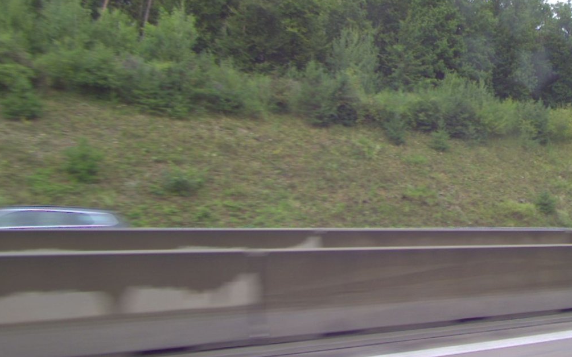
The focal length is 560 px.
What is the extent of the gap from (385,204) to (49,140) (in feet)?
60.0

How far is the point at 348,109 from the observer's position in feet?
141

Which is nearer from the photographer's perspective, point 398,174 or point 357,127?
point 398,174

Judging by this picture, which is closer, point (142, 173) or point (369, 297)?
point (369, 297)

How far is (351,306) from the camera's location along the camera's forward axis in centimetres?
688

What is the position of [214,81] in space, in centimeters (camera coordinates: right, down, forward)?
(-463, -633, 4035)

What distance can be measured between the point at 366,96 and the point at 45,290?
1567 inches

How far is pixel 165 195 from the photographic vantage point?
98.4ft

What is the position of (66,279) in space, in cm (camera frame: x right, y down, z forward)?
(-208, 95, 590)

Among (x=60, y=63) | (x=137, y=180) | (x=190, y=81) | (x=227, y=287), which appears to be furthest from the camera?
(x=190, y=81)

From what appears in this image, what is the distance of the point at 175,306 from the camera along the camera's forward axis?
6.18 metres

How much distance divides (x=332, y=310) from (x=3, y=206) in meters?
23.7

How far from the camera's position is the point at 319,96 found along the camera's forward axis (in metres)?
40.6

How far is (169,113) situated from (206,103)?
121 inches

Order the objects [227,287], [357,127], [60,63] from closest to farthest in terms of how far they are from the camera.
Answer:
[227,287], [60,63], [357,127]

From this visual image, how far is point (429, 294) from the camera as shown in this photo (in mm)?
7247

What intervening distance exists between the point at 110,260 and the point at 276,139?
3123 cm

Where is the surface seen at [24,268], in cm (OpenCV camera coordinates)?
(-239, 82, 578)

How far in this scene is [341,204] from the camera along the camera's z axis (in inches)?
1296

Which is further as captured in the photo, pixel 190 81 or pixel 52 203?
pixel 190 81

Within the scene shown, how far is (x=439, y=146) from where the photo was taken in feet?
141

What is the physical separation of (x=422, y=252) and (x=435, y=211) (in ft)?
93.3

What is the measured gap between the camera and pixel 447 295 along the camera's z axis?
7.39 metres
